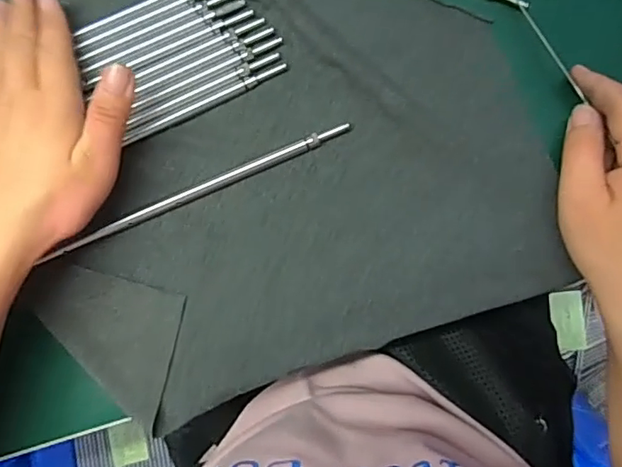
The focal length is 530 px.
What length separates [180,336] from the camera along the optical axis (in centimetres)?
31.7

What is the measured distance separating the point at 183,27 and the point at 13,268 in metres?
0.159

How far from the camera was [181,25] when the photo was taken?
12.32 inches

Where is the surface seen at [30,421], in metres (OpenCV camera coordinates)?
(-0.151, 0.099, 0.320)

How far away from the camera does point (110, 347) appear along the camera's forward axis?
0.321m

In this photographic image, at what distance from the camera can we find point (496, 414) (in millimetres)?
384

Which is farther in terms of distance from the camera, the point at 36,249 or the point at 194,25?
the point at 194,25

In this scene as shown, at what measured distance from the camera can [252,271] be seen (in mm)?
315

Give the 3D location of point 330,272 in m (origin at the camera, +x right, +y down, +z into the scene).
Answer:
(0.012, 0.021, 0.311)

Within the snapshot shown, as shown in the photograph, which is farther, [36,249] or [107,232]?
[107,232]

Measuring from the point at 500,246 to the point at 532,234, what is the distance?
19 mm

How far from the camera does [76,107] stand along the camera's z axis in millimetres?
292

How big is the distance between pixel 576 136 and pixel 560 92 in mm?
38

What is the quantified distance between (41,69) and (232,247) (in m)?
0.144

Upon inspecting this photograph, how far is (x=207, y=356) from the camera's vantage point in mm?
316

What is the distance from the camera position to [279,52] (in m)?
0.310

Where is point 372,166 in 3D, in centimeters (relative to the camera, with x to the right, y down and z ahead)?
(3.6, -4.0, 30.7)

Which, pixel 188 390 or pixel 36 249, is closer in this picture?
pixel 36 249

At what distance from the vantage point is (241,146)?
0.316 m

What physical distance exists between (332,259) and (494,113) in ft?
0.417

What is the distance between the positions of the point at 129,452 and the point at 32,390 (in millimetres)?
776
